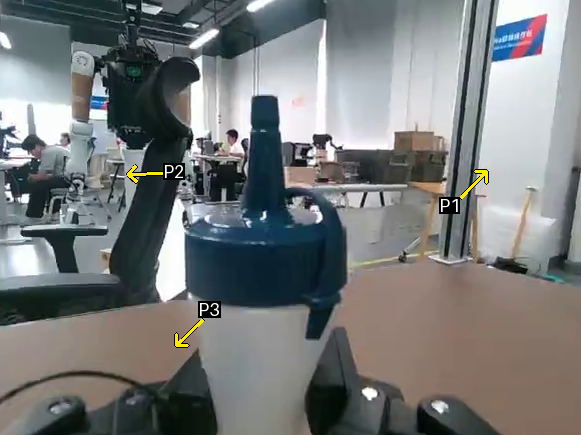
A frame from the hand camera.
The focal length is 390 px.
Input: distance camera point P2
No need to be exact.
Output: Approx. 1.9 m.
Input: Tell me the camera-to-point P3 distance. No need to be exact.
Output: Approx. 0.4 m.
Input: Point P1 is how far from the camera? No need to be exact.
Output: Approx. 3.4 m.
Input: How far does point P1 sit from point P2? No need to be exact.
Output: Approx. 3.0 m.
